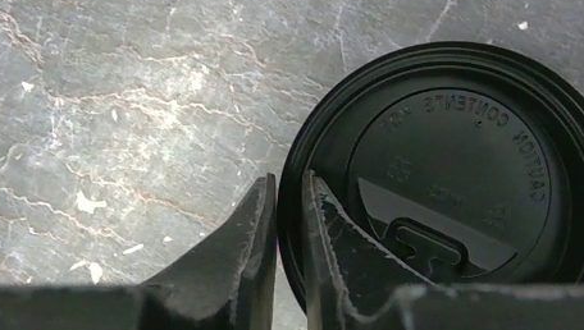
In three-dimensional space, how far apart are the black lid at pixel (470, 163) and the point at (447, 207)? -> 0.014 metres
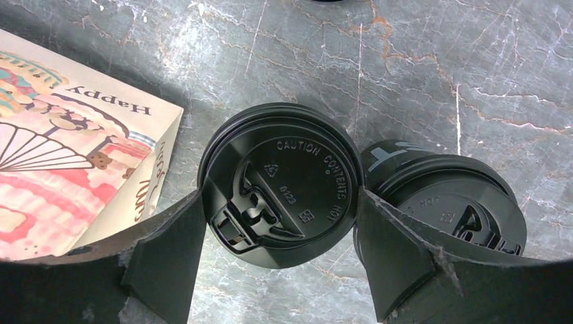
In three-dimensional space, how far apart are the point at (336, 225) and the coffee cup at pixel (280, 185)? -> 0.037 metres
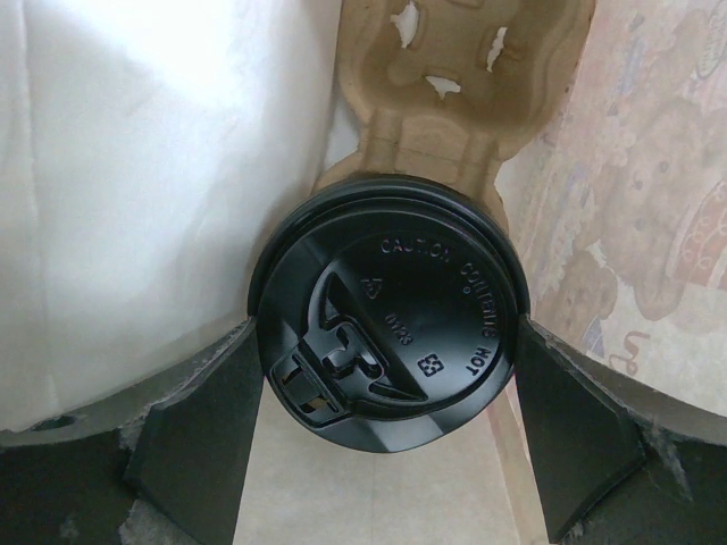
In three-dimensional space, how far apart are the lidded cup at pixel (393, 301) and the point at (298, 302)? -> 0.027 metres
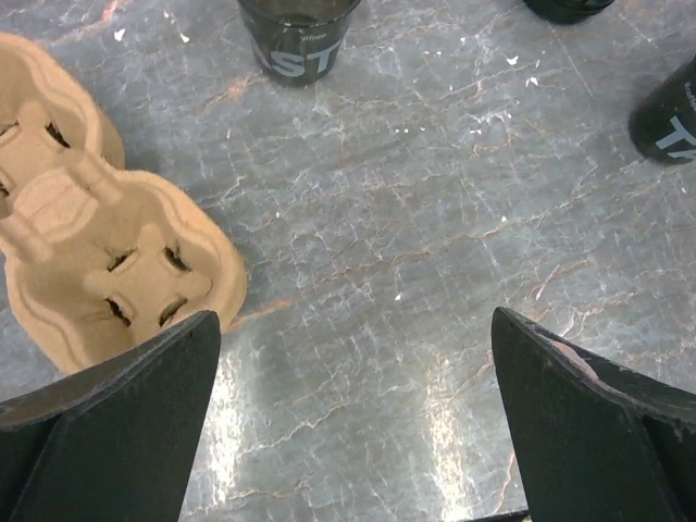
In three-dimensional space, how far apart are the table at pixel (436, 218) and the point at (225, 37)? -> 0.217 metres
